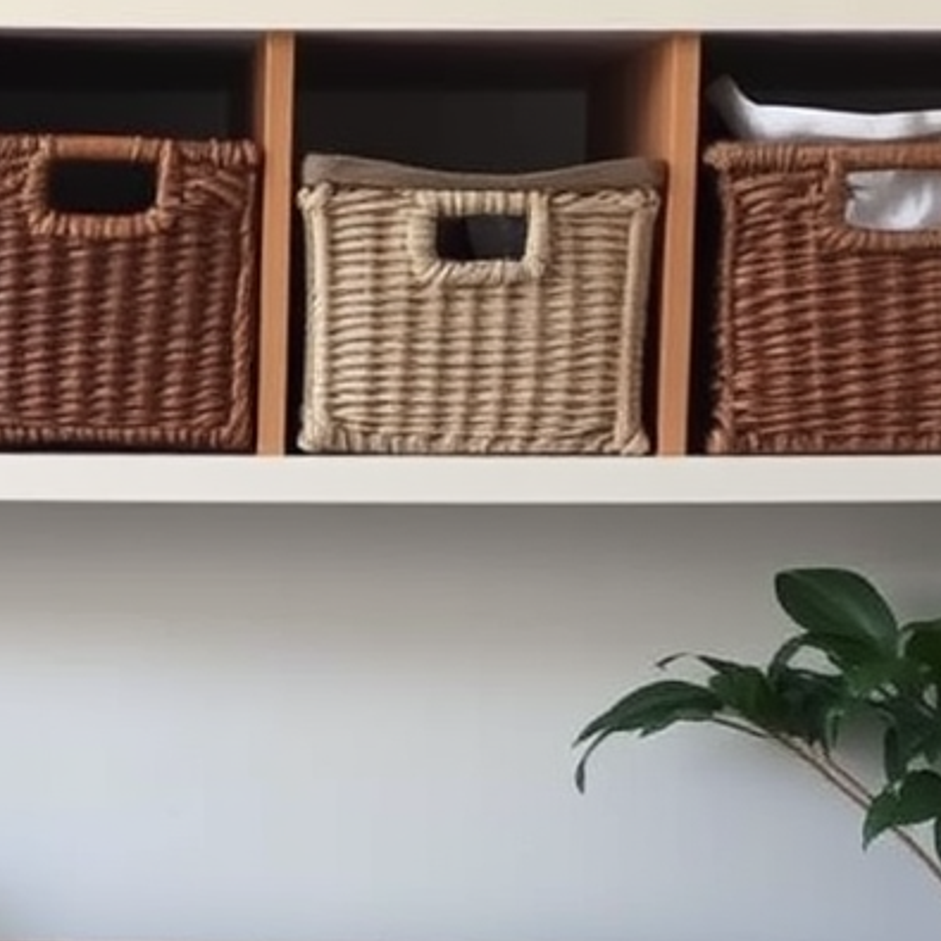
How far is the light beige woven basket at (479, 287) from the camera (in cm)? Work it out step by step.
Opposite edges: (304, 305), (650, 305)
Actual span ≈ 30.3 cm
Span in the image = 650 − 304 = 346 px
Focal length ≈ 3510 px
Distance = focal length × actual span / span in the image = 3510 × 30.3 / 346 = 307.4 cm
